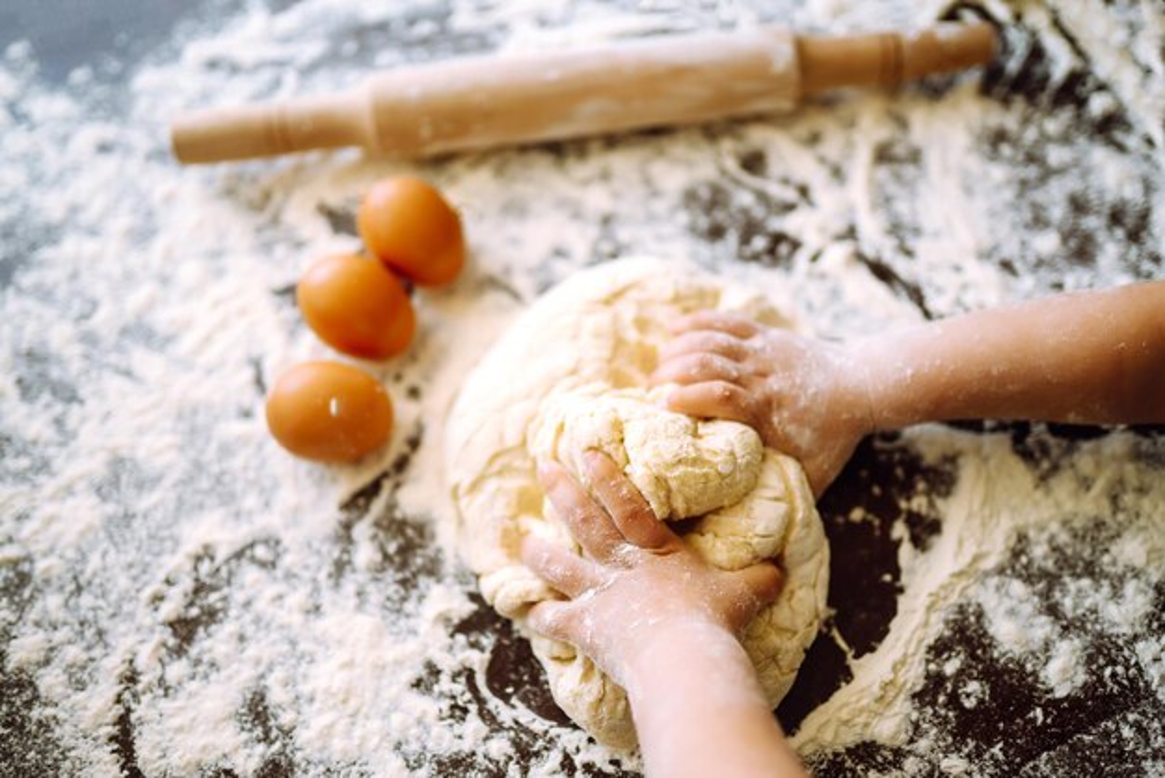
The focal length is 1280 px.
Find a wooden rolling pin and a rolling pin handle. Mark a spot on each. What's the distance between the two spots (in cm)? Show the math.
Wooden rolling pin: pixel (579, 92), depth ≈ 62.0 cm
Rolling pin handle: pixel (272, 129), depth ≈ 62.0 cm
Offset across the image ≈ 15.0 cm
Depth offset = 62.0 - 62.0 = 0.0 cm
Total distance = sqrt(offset across the image^2 + depth offset^2) = sqrt(15.0^2 + 0.0^2) = 15.0 cm
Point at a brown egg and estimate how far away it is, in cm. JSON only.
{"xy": [328, 412], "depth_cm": 55.3}
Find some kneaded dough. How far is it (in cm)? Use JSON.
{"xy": [648, 442], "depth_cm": 50.3}
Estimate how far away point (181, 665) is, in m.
0.56
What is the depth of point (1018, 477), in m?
0.57
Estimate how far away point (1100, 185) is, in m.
0.62
